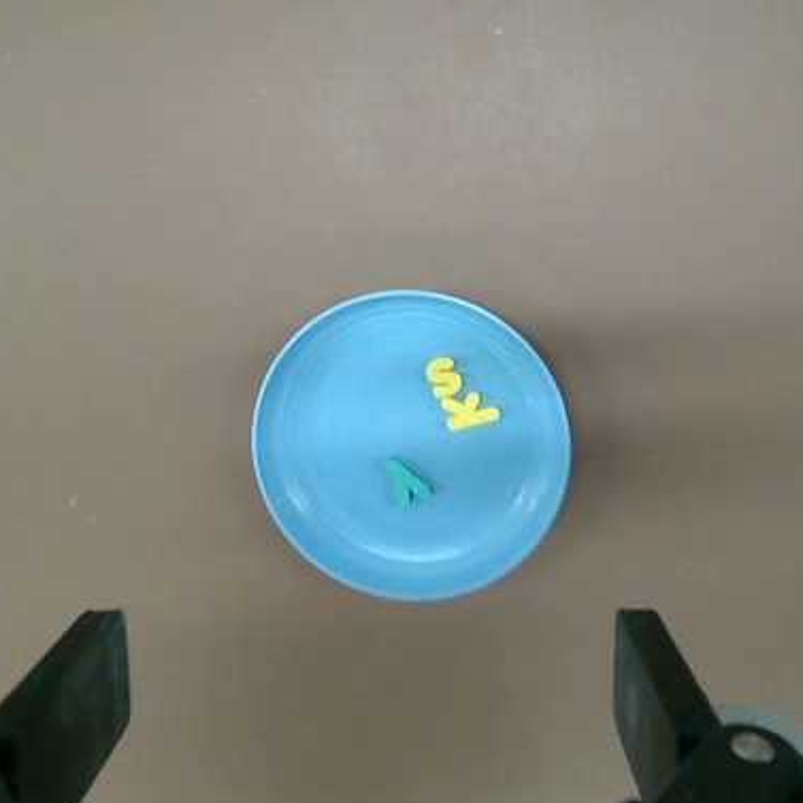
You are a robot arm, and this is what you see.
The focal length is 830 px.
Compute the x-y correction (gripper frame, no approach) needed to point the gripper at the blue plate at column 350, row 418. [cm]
Left by 3.8 cm, down by 3.4 cm

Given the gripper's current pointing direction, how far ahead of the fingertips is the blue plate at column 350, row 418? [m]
About 0.356 m

